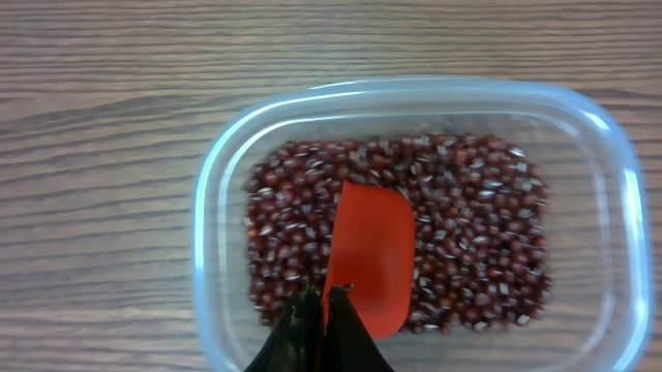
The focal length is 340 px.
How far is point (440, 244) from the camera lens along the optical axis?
159mm

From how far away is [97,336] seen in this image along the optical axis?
18.2cm

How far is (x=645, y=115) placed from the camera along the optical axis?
19.2 cm

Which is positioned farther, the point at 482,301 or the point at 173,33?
the point at 173,33

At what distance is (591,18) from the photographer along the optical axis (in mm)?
195

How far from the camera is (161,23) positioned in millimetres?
192

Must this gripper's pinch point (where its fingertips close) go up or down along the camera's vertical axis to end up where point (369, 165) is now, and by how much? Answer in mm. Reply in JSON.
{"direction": "up", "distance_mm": 44}

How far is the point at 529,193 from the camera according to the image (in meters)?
0.151

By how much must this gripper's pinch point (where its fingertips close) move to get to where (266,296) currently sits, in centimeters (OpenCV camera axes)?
(-2.9, 1.8, 6.3)

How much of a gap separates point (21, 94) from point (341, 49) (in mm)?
184

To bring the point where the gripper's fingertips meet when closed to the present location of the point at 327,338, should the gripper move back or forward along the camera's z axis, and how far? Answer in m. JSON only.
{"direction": "back", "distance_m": 0.020}

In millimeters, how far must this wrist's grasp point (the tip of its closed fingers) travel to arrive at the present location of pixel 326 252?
61

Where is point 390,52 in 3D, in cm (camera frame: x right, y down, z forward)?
(3.6, -7.6, 19.2)

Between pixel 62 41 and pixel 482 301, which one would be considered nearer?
pixel 482 301

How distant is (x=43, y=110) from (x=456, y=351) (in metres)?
0.268

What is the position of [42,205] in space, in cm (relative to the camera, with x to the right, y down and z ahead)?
(-15.9, 1.2, 18.6)

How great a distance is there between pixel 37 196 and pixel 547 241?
287 millimetres

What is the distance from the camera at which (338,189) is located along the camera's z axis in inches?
6.22

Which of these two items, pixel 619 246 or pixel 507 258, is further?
pixel 619 246

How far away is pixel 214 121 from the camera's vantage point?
0.189m

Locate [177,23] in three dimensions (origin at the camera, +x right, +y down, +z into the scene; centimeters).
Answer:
(-8.7, -9.3, 19.2)

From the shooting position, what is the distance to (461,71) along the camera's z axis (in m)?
0.192

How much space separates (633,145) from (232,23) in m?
0.241

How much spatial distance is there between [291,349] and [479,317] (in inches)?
4.80

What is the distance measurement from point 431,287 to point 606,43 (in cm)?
17.7
